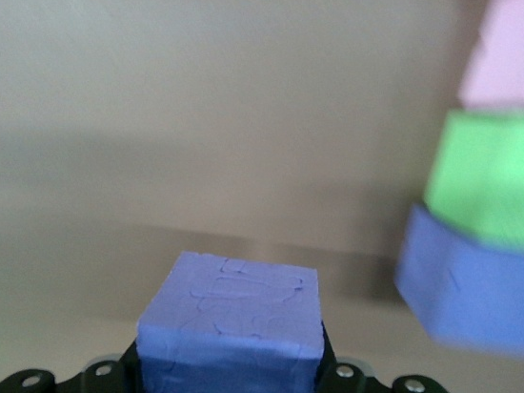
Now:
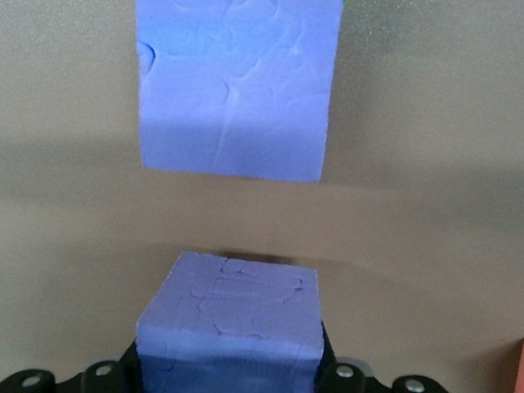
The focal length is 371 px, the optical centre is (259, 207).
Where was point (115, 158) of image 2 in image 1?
[347, 293]
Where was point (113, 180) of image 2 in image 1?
[342, 307]
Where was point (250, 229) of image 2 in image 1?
[428, 343]
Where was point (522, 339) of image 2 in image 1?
out of view
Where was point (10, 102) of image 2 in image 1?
[283, 254]
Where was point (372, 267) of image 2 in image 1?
[506, 371]
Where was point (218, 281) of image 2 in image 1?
moved
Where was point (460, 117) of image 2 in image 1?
out of view
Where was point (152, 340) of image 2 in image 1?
moved
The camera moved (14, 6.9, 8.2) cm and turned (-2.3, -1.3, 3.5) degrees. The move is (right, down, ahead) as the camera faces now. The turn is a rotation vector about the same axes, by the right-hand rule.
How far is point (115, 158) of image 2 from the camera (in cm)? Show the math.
Match in image 1: (347, 293)
Lens distortion: small
Corrected for the turn = (347, 293) rotated by (2.3, 1.3, -3.5) degrees = (360, 272)
Parallax in x = 360 - 115 = 245 px
Pixels from centre = 360 - 259 = 101 px
Depth = (focal length · move right - pixels from centre · move ahead) / parallax = (371 · 14 - 101 · 8.2) / 245 = (5194 - 828.2) / 245 = 4365.8 / 245 = 17.8 cm
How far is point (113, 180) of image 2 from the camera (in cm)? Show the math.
Match in image 1: (342, 307)
Lens distortion: small
Corrected for the turn = (342, 307) rotated by (2.3, 1.3, -3.5) degrees = (356, 286)
Parallax in x = 356 - 113 = 243 px
Pixels from centre = 356 - 259 = 97 px
Depth = (focal length · move right - pixels from centre · move ahead) / parallax = (371 · 14 - 97 · 8.2) / 243 = (5194 - 795.4) / 243 = 4398.6 / 243 = 18.1 cm
